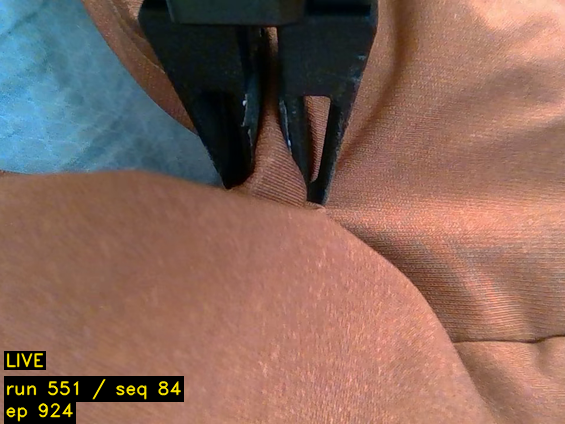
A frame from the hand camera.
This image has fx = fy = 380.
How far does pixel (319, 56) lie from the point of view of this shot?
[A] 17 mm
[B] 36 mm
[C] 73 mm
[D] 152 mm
[C] 73 mm
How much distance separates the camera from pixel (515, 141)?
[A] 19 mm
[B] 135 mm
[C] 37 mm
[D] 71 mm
[B] 135 mm
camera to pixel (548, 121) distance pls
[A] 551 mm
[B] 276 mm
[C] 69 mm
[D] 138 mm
[D] 138 mm
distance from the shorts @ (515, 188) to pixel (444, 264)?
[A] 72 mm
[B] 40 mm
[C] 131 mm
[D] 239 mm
[B] 40 mm
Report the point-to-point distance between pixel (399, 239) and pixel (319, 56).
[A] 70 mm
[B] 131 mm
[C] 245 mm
[A] 70 mm
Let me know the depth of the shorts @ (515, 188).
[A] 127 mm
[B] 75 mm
[A] 127 mm
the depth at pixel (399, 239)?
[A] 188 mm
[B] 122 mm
[B] 122 mm
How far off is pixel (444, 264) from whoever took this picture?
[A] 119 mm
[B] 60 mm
[A] 119 mm
